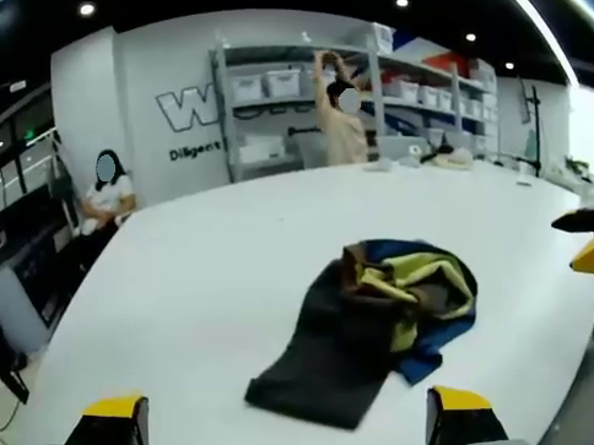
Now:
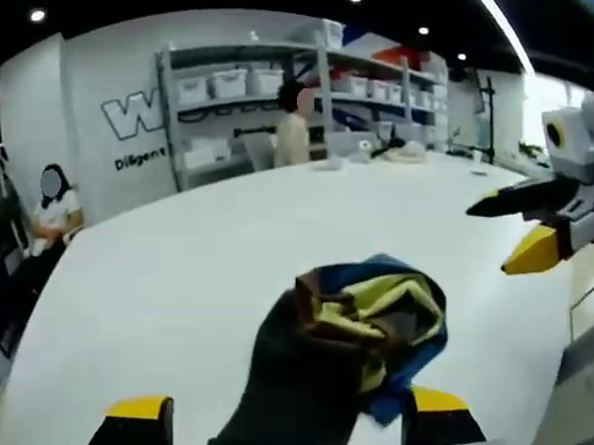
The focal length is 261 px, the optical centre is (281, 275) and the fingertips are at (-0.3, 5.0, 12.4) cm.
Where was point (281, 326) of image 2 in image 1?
[326, 289]
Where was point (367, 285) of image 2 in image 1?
[406, 258]
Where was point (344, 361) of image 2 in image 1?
[380, 317]
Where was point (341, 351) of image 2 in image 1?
[379, 306]
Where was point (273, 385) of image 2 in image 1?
[315, 336]
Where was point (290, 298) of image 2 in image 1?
[336, 267]
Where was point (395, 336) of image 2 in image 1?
[427, 302]
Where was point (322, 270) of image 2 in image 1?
[367, 243]
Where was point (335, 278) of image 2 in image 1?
[378, 250]
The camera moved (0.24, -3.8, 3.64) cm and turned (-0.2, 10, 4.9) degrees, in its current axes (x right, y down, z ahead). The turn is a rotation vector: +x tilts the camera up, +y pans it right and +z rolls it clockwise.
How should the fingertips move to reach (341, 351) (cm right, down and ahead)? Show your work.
In image 1: (379, 306)
Lens distortion: small
Without the rotation = (379, 306) rotated by (0.2, -10, -4.9) degrees = (332, 297)
Shift in y = 297 - 351 = -54 px
Pixels from centre = 297 - 275 = 22 px
Depth = (focal length × move down - pixels from centre × move ahead) / shift = (261 × (-3.8) - 22 × 3.64) / (-54) = (-991.8 - 80.08) / (-54) = -1071.88 / (-54) = 19.8 cm
Right of the camera ≈ 4.8 cm
Down from the camera ≈ 6.0 cm
Offset = (right, down, depth) - fingertips = (4.8, 6.0, 19.8) - (-0.3, 5.0, 12.4) = (5.1, 1.0, 7.4) cm
Between the fingers? no
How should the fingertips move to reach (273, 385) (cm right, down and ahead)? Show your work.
In image 1: (315, 336)
Lens distortion: too large to triangulate
Depth by eye ≈ 22.4 cm
Right of the camera ≈ -0.8 cm
Down from the camera ≈ 10.1 cm
Offset = (right, down, depth) - fingertips = (-0.8, 10.1, 22.4) - (-0.3, 5.0, 12.4) = (-0.5, 5.1, 10.0) cm
Between the fingers? no
